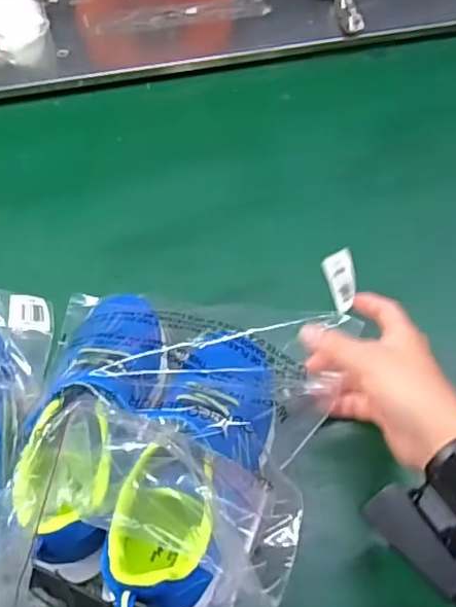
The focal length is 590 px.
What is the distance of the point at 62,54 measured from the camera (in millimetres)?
775

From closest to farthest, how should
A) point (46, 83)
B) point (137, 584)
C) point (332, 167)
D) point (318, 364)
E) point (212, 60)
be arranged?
point (137, 584)
point (318, 364)
point (332, 167)
point (46, 83)
point (212, 60)

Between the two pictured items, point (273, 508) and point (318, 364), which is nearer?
point (273, 508)

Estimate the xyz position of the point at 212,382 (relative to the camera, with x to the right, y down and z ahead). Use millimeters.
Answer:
(-12, 57, 428)

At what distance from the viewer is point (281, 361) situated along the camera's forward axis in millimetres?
454

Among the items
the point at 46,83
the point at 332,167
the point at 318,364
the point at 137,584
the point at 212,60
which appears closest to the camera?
the point at 137,584

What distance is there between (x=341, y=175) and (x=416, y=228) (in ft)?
0.33

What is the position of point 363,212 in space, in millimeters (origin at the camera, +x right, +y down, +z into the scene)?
(138, -93, 605)

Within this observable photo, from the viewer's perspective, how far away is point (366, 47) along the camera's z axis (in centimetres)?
81.0

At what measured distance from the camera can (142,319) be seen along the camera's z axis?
1.488ft

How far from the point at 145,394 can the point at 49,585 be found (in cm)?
13.2

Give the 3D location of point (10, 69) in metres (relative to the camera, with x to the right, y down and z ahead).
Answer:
(-0.293, -0.316, 0.770)

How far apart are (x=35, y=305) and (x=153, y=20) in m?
0.53

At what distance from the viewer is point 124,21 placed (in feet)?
2.62

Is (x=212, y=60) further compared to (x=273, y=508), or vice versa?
(x=212, y=60)

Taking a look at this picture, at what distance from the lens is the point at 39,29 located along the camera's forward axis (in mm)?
775

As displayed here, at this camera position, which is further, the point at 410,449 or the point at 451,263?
the point at 451,263

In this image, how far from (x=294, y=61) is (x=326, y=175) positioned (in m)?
0.25

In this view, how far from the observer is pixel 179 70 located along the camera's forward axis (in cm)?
78.2

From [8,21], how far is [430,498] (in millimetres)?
762

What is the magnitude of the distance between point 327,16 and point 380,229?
416mm

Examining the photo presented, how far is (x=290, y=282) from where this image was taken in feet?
1.89

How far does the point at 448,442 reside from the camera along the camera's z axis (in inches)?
14.31
